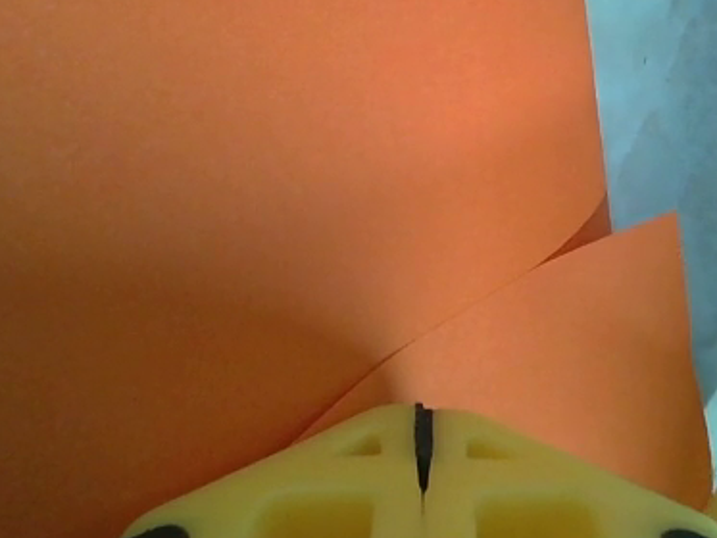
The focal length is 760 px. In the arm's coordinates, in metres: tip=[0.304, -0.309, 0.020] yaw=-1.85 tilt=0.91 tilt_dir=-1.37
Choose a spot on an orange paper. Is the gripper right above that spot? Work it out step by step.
Orange paper: pixel (206, 79)
Where the gripper would land: (389, 435)
Offset right in the picture ≈ -0.027 m
Offset up in the picture ≈ 0.045 m
Picture right, in the arm's axes = (cos(yaw), sin(yaw)) = (cos(-1.85), sin(-1.85)) = (-0.276, -0.961)
Picture up, in the arm's axes = (-sin(yaw), cos(yaw)) = (0.961, -0.276)
Move = offset right × picture right + offset up × picture up = -0.027 × (-0.276, -0.961) + 0.045 × (0.961, -0.276) = (0.051, 0.014) m
Goal = tip + move = (0.304, -0.309) + (0.051, 0.014) = (0.355, -0.295) m
Distance to move = √(0.051² + 0.014²) = 0.053 m
Lined up (within 0.02 m)? 0.053 ≥ 0.02, so no
